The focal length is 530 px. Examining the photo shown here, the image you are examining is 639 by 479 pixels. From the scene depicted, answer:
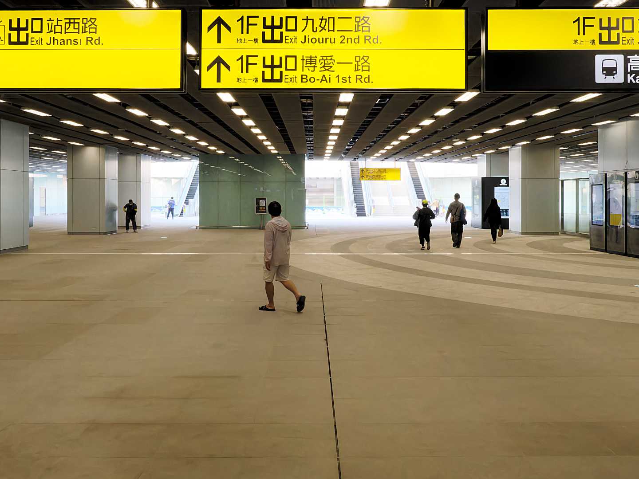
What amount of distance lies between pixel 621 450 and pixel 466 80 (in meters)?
4.72

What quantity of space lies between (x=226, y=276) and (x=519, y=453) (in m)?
9.46

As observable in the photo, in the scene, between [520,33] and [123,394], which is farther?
[520,33]

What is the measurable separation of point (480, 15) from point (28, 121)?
16473mm

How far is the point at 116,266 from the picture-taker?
47.5ft

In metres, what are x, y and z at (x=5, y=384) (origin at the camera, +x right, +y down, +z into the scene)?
(-2.95, 1.36, 5.11)

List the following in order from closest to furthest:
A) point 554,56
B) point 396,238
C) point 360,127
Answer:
point 554,56
point 360,127
point 396,238

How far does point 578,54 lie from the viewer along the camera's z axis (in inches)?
263

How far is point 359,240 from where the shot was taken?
79.4ft

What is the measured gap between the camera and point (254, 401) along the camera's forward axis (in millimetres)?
4635

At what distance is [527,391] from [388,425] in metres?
1.56

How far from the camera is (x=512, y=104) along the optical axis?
1529 centimetres

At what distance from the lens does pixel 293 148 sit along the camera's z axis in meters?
30.3

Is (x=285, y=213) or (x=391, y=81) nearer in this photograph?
(x=391, y=81)

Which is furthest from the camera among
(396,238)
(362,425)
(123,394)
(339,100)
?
(396,238)

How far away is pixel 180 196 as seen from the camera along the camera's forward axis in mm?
54381

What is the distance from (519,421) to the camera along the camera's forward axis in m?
4.15

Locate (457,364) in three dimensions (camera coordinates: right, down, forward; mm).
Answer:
(1484, 1339, 5668)

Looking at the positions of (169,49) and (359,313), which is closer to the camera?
(169,49)

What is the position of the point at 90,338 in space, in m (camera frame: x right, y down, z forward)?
(-2.89, 1.25, 6.85)

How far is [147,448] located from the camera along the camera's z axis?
376 cm

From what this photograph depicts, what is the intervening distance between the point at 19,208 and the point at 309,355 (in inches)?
664

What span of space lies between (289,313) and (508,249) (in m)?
13.6
